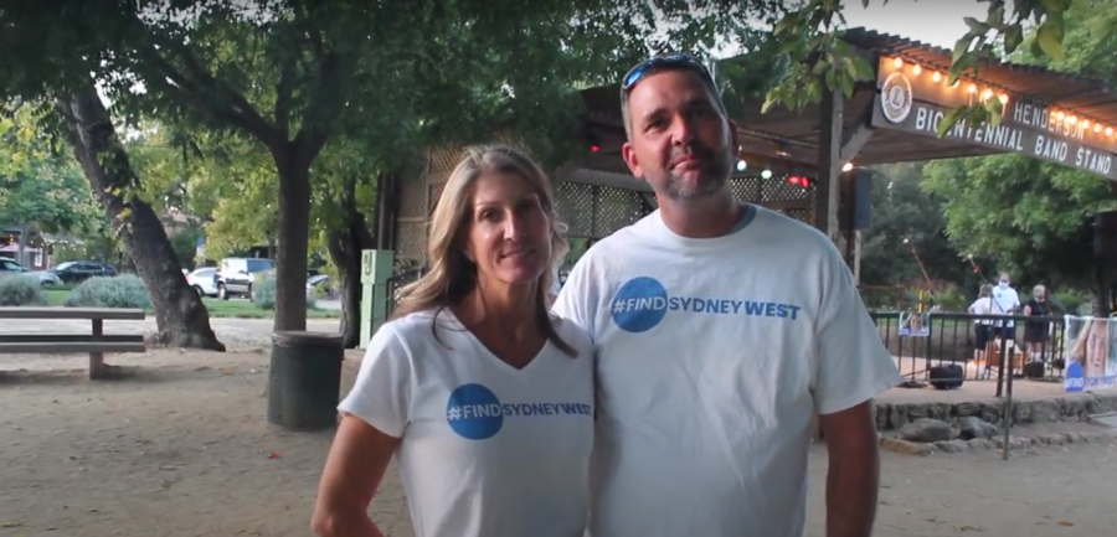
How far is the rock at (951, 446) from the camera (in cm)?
850.4
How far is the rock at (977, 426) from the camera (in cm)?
926.6
